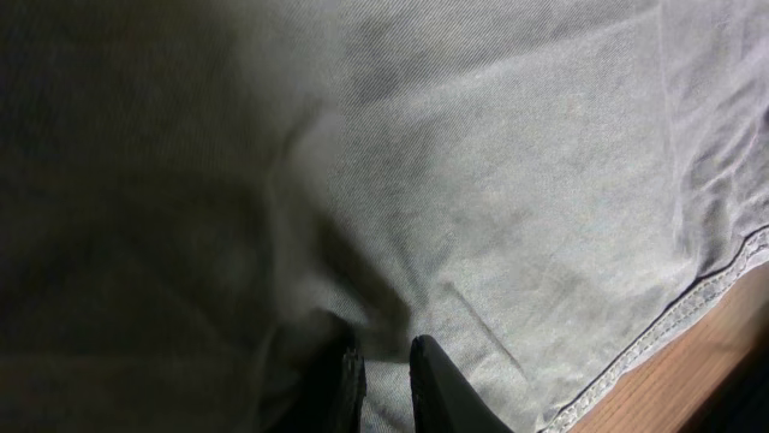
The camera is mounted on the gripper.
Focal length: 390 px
What lateral and vertical jog brings the TCP onto the line toward the grey cloth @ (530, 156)? A rough figure will do.
Answer: 4 cm to the right; 4 cm up
How far ahead of the fingertips, along the gripper's axis, is the grey cloth? A rough figure will do.
Answer: 3 cm
